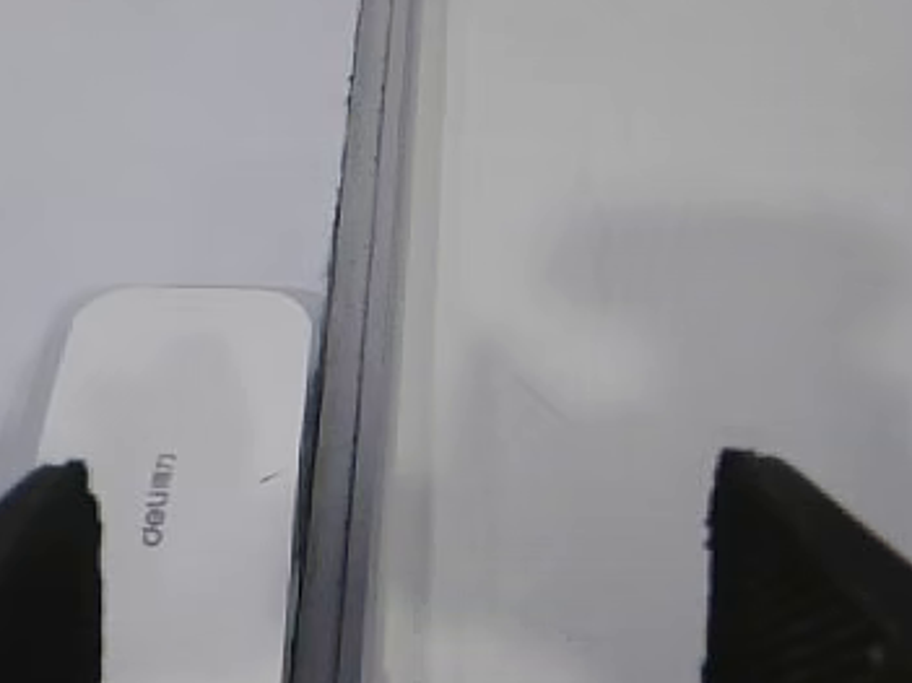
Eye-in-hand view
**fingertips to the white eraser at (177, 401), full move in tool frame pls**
50 mm to the left, 80 mm down, 166 mm forward.

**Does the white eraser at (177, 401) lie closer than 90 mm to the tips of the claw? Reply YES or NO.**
NO.

